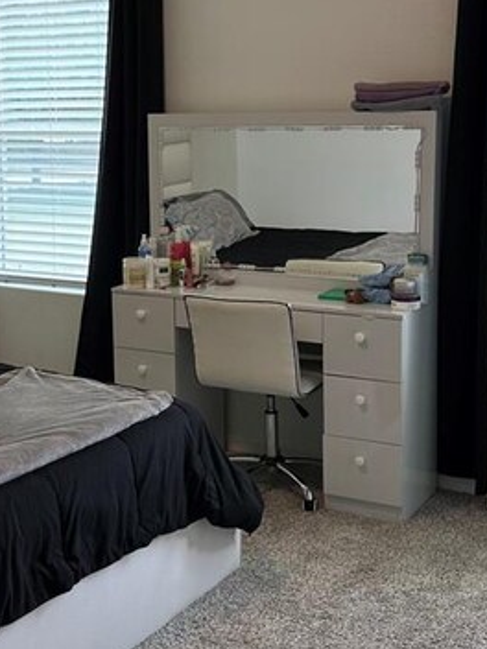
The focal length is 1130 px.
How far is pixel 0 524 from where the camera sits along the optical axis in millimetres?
2728

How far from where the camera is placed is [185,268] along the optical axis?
4806 millimetres

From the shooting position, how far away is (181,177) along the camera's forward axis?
4931 millimetres

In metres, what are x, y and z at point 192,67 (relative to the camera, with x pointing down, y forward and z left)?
(-1.15, 4.98, 0.23)

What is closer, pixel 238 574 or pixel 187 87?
pixel 238 574

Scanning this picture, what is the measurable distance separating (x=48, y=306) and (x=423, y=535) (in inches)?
87.8

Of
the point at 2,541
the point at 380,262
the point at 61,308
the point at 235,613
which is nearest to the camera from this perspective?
the point at 2,541

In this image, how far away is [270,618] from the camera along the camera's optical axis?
3.53 metres

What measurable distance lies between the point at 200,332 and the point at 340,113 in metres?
1.06

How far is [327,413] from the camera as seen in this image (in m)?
4.31

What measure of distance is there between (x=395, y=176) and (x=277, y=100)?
2.19 feet

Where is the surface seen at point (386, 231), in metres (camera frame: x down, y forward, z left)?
(-0.37, 4.53, -0.56)

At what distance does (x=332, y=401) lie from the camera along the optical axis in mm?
4279

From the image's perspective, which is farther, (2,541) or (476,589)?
(476,589)

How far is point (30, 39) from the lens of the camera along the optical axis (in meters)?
5.35

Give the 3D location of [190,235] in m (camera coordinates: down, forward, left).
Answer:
(-0.40, 4.95, 0.23)

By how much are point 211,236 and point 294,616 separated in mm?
1923

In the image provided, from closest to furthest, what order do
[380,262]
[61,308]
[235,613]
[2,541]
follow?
[2,541], [235,613], [380,262], [61,308]

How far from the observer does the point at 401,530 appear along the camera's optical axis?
4221mm

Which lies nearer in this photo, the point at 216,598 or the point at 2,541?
the point at 2,541

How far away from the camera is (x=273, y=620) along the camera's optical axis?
3.51 meters

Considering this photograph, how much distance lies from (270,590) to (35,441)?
109 cm

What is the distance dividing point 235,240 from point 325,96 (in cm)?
72
